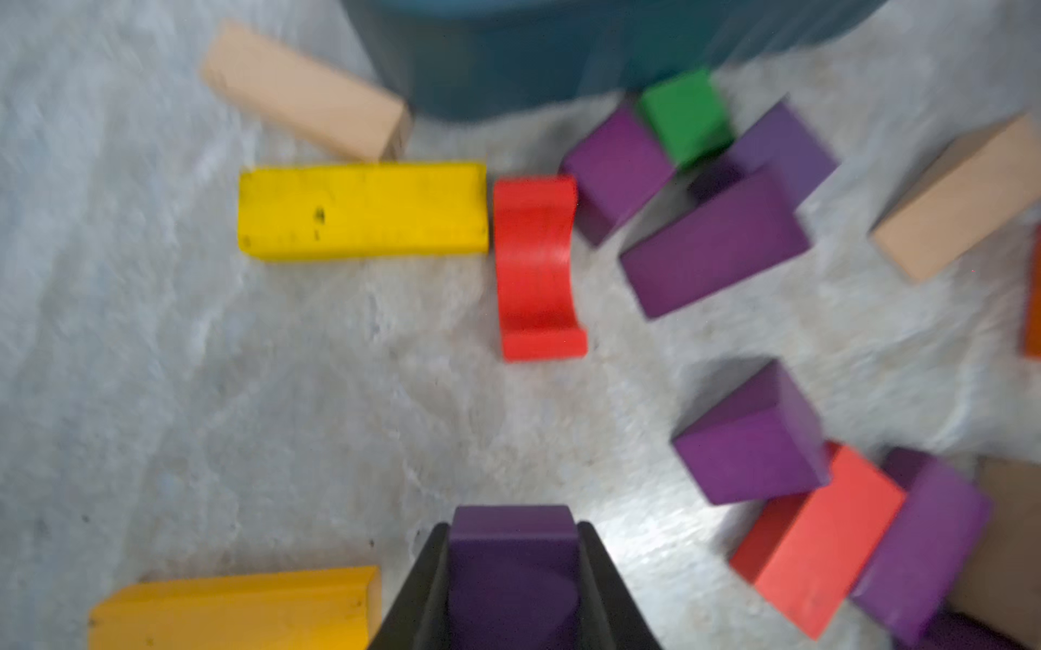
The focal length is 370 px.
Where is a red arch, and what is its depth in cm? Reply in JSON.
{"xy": [537, 204], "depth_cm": 12.1}
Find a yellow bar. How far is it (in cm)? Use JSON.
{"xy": [352, 210], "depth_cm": 13.1}
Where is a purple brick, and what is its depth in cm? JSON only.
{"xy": [750, 452], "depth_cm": 12.7}
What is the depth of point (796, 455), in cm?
11.9
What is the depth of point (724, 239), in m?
0.12
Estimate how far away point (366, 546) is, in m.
0.14
